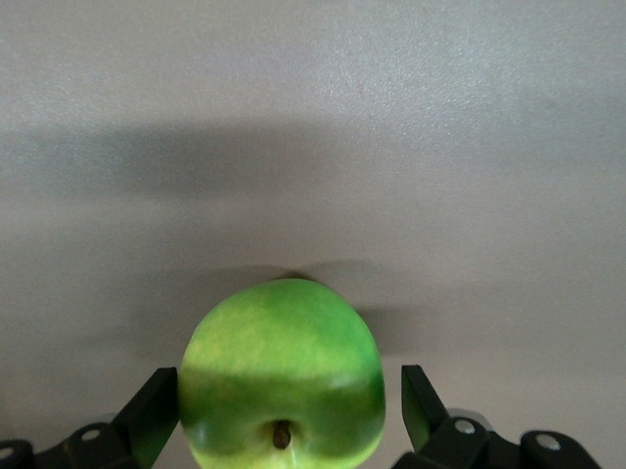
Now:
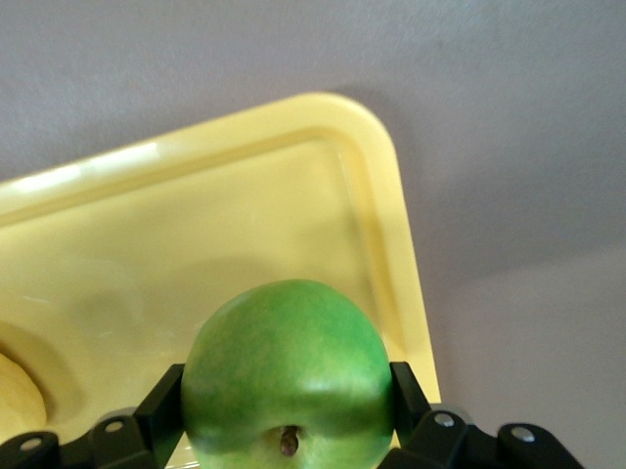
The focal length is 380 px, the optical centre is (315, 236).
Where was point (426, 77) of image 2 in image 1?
out of view
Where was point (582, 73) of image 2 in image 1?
[48, 280]
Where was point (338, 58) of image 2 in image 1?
out of view
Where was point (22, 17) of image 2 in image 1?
out of view
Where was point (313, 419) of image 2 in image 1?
moved
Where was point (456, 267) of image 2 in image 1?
out of view
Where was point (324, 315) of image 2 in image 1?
moved
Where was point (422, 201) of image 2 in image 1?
out of view
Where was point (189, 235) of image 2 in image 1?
out of view
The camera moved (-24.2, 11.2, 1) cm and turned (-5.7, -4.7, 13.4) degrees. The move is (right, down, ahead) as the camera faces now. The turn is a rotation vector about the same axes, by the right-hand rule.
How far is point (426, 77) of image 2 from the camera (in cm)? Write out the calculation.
In image 1: out of view, so can't triangulate
Depth by eye ≈ 18.7 cm
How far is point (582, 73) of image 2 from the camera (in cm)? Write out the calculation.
In image 1: (48, 280)
Lens distortion: small
With the camera's turn undone = (48, 280) rotated by (5.7, 4.7, -13.4) degrees = (107, 294)
Shift in x = 107 - 582 = -475 px
Pixels from centre = 107 - 315 = -208 px
Depth = (focal length * move right - pixels from centre * move ahead) / shift = (380 * (-24.2) - (-208) * 1) / (-475) = (-9196 - (-208)) / (-475) = -8988 / (-475) = 18.9 cm
